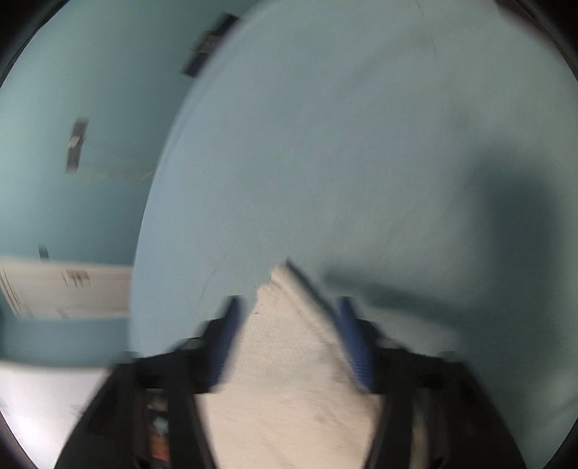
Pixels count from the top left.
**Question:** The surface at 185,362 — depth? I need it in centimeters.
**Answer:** Measured from the camera, the surface at 185,362 is 5.9 cm away.

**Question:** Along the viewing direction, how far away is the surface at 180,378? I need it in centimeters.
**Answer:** Looking through the camera, the surface at 180,378 is about 5.2 cm away.

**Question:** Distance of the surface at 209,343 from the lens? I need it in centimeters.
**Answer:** In this image, the depth of the surface at 209,343 is roughly 6.9 cm.

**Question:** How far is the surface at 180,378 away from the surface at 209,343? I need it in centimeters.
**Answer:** Measured point to point, the surface at 180,378 and the surface at 209,343 are 1.9 cm apart.

